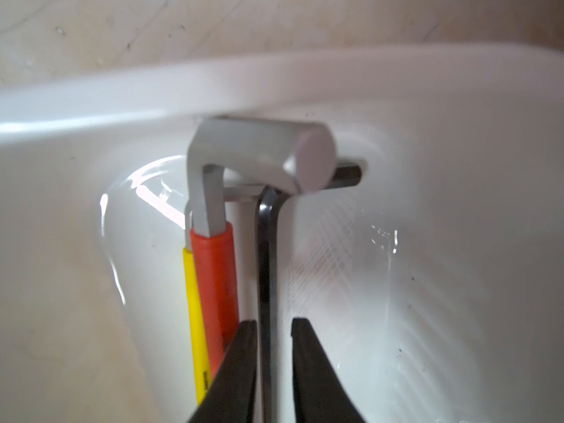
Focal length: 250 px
How much more must the gripper move forward for its fingers to be level with the bare black key near (268, 257)? Roughly is fine. Say it as you would aloud. Two centimetres.
Alignment to the red-sleeved key near (215, 271), two components please: lateral and vertical. Roughly is fine. Say it as you would aloud. Two centimetres to the left / three centimetres up.
Seen from my wrist camera, is the bare black key near (268, 257) above or below my line, and how far? Roughly is fine. Say it as you would aloud. Two centimetres up.
What distance is the red-sleeved key near (215, 271) from the camera at? Roughly is fine. Say it as you would aloud. Eight centimetres.
